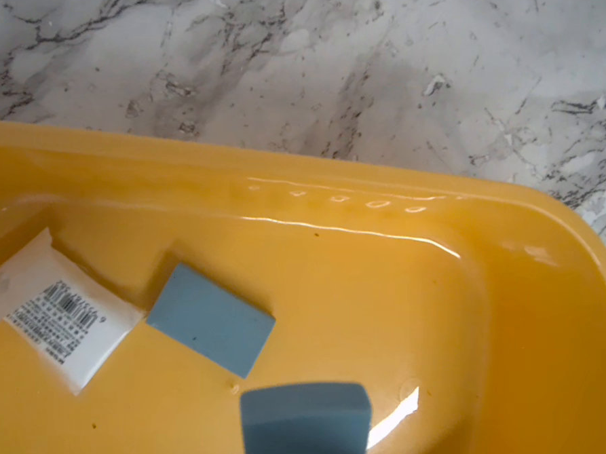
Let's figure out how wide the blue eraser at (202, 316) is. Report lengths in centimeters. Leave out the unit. 2.5
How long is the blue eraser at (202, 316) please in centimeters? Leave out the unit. 4.5
